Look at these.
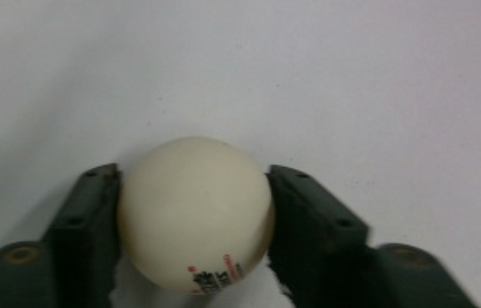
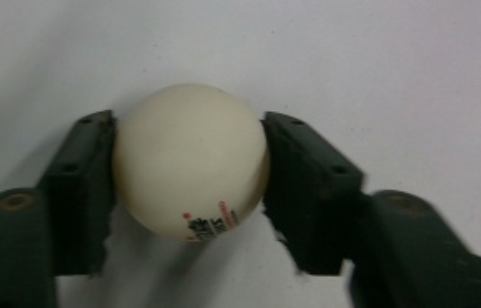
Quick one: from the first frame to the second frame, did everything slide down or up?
up
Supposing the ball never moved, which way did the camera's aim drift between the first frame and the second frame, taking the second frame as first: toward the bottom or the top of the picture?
the top
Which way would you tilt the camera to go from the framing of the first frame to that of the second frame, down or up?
down
